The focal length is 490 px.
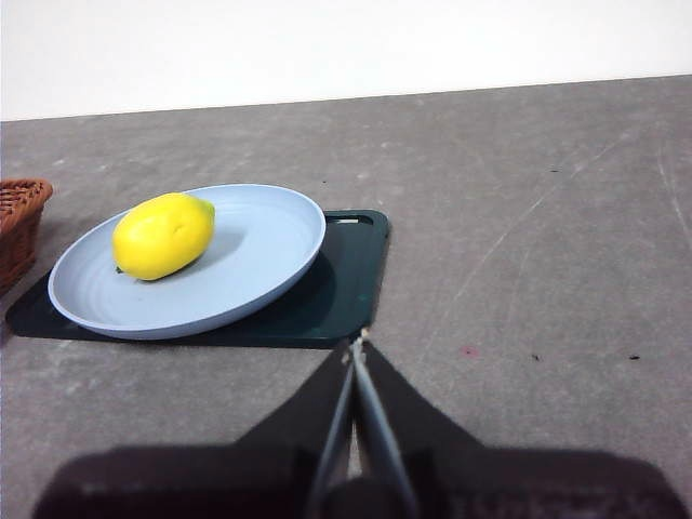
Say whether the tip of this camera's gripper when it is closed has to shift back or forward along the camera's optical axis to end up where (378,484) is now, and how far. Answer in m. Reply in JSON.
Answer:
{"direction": "back", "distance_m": 0.030}

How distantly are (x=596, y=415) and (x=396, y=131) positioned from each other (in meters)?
0.433

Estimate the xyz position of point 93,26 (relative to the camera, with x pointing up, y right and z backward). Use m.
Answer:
(0.343, -0.386, -0.722)

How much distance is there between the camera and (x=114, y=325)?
29.7 centimetres

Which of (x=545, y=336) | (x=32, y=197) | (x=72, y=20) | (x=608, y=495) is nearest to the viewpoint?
(x=608, y=495)

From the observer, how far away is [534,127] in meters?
0.561

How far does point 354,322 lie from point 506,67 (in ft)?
1.732

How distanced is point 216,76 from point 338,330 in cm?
57.8

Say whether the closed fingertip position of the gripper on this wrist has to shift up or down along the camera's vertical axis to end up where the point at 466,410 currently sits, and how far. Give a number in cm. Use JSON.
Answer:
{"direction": "down", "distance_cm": 5.0}

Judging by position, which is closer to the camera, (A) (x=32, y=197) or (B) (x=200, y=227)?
(B) (x=200, y=227)

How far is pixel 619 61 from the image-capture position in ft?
2.166

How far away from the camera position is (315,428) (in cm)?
8.4

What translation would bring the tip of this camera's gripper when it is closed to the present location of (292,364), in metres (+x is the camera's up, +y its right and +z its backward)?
(-0.035, -0.039, -0.173)

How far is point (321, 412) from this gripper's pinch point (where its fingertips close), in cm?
3.5

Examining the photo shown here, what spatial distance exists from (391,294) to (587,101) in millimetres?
439

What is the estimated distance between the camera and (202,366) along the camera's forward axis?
0.303 meters

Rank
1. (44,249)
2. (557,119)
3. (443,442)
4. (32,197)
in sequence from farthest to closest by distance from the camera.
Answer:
(557,119)
(44,249)
(32,197)
(443,442)

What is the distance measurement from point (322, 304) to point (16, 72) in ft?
2.493

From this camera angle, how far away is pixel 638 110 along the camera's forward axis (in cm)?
56.7

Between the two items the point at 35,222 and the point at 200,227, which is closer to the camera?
the point at 200,227

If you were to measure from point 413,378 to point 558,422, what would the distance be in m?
0.076

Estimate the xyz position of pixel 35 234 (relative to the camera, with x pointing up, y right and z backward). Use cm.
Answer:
(2.0, -26.6, -40.9)

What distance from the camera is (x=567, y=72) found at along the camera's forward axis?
677 mm

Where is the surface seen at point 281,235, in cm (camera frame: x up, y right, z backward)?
(1.9, -6.0, -40.0)

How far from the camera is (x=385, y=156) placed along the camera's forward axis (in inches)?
21.27

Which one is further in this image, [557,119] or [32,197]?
[557,119]

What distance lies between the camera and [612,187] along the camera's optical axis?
0.426 m
